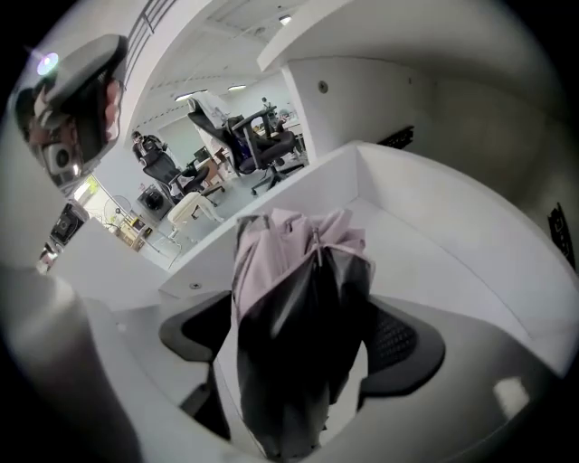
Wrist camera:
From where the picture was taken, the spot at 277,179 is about 1.29 m away.
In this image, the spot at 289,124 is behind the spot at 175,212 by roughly 0.52 m.
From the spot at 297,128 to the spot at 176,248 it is 2.26 m.
